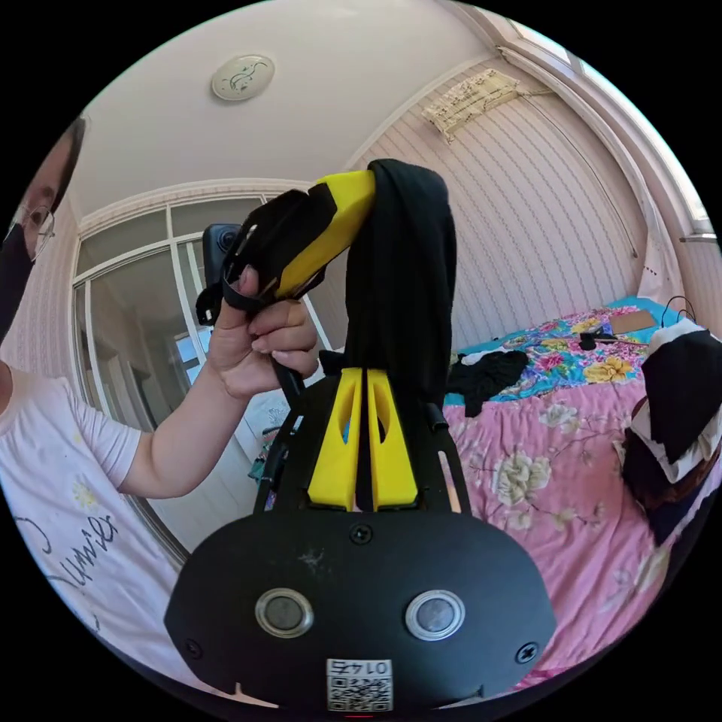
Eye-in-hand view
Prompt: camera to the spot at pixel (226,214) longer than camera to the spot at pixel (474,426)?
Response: Yes.

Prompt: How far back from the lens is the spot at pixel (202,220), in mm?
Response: Maybe 1363 millimetres.

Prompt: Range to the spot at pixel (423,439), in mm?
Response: About 75 millimetres from the camera.

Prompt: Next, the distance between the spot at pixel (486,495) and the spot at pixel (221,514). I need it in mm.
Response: Approximately 1472 millimetres.

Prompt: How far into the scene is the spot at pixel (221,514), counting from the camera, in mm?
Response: It's 981 millimetres away.

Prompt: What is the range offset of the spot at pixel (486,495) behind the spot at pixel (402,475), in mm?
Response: Estimated 324 millimetres.

